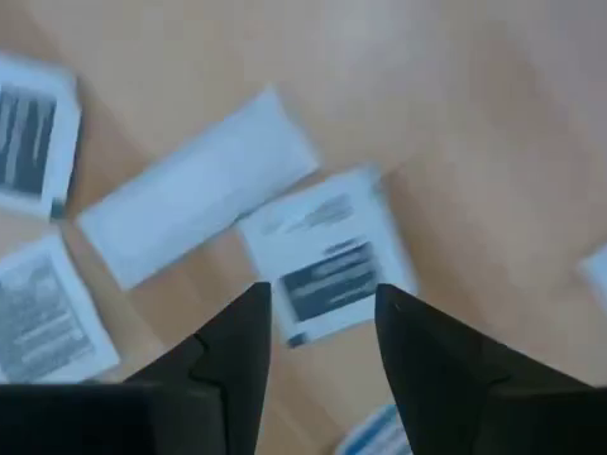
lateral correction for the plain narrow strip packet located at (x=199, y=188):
left
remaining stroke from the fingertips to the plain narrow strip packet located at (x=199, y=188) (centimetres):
4
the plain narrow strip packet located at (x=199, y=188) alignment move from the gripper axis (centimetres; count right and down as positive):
[-4, -2]
